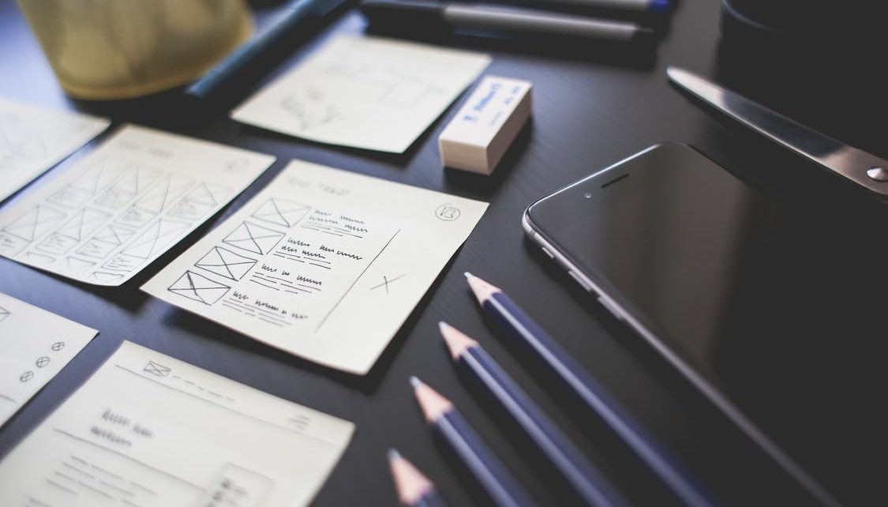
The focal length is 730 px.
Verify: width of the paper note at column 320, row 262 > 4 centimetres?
yes
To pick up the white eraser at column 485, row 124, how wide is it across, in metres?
0.020
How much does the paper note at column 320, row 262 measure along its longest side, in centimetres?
10.2
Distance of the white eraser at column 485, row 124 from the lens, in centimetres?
24.0
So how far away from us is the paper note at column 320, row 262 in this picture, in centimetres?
21.7
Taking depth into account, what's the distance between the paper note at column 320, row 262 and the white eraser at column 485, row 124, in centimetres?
7.2
